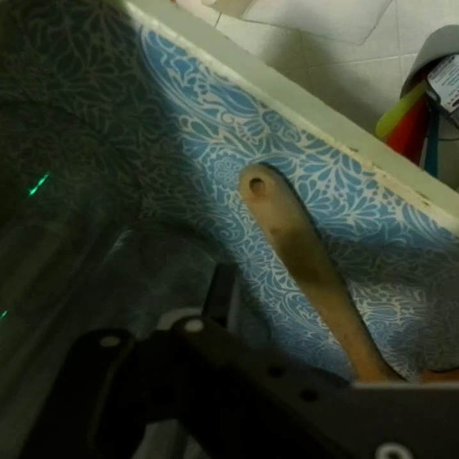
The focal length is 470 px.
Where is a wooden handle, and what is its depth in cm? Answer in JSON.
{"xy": [272, 201], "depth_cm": 21.7}
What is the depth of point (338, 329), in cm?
28.5
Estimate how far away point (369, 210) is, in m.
0.225
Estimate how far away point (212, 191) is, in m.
0.239
